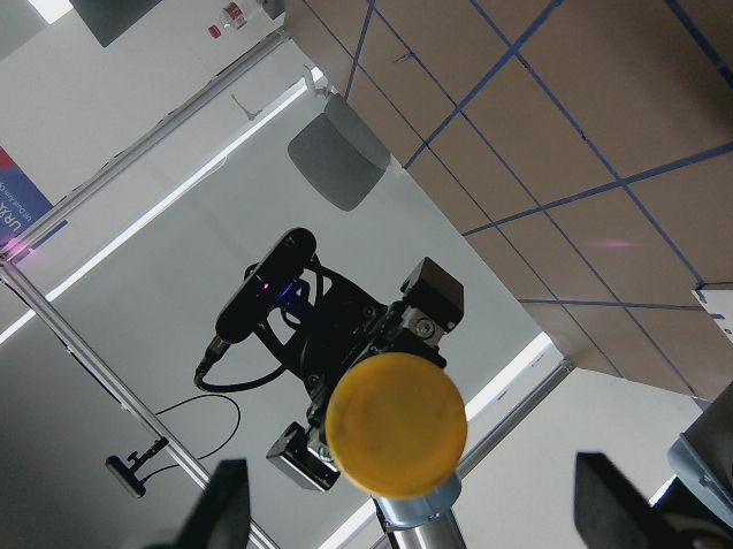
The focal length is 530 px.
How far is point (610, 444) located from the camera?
8.623 feet

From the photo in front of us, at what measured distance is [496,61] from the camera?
2.523 ft

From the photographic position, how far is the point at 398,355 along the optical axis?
0.771 feet

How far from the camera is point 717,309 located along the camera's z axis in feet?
2.448

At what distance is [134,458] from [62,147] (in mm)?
1785

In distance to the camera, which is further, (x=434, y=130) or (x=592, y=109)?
(x=434, y=130)

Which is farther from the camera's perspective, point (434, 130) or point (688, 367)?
point (434, 130)

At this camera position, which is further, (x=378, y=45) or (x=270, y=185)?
(x=270, y=185)

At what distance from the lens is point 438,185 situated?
1.289 m

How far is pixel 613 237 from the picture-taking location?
85.3cm

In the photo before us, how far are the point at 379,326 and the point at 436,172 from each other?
982mm

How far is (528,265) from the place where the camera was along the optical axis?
120.5 centimetres

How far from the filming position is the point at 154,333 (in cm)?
247.6

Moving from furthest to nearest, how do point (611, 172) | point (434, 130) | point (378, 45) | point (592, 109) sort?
1. point (434, 130)
2. point (378, 45)
3. point (611, 172)
4. point (592, 109)

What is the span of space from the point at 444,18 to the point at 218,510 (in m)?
0.815

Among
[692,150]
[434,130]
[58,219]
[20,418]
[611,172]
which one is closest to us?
[692,150]

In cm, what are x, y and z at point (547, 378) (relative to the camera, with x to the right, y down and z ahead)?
(50.7, 29.1, 149.7)

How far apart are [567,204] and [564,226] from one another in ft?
0.237

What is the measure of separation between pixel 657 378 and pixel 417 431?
1.054m

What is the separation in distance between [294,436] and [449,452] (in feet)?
0.388

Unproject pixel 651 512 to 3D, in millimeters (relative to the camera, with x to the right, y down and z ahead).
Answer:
(61, 51, 113)

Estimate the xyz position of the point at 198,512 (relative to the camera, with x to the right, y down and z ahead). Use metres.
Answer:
(-0.037, 0.052, 0.117)

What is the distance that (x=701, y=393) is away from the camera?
3.232ft
